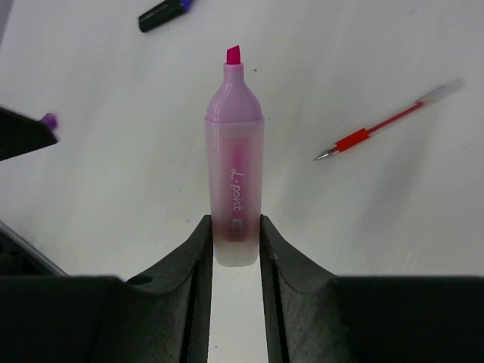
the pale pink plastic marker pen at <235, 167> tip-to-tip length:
10 cm
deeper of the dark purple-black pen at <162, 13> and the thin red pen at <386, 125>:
the dark purple-black pen
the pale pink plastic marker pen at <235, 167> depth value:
12 cm
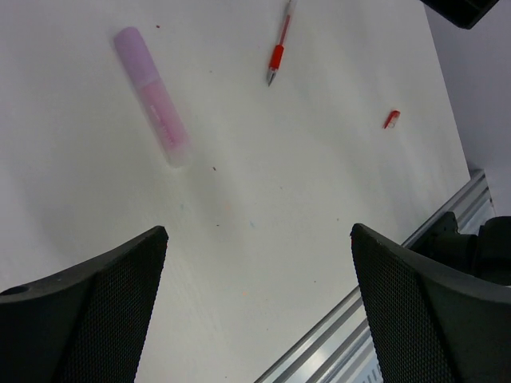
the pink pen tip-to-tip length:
12 cm
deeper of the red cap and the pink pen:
the red cap
